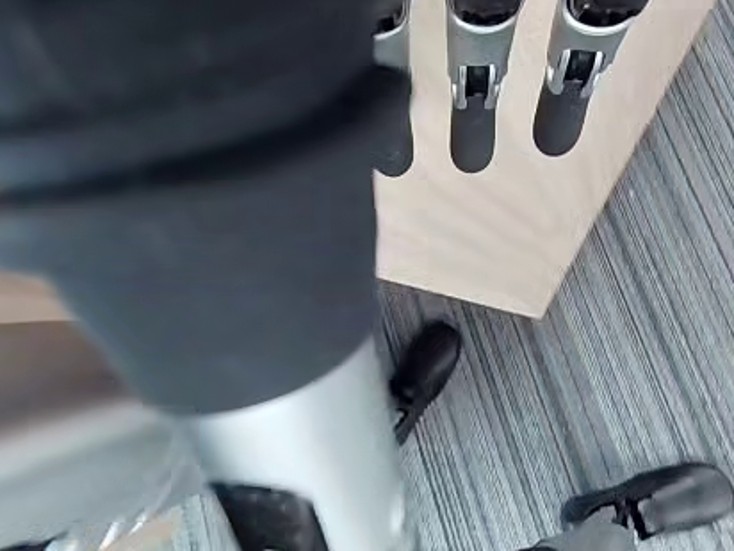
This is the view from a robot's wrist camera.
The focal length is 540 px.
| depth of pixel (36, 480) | 26.3 cm |
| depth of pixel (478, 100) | 15.1 cm |
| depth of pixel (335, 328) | 6.3 cm |
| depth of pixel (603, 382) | 64.6 cm |
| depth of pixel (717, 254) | 61.4 cm |
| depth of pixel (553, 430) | 66.3 cm |
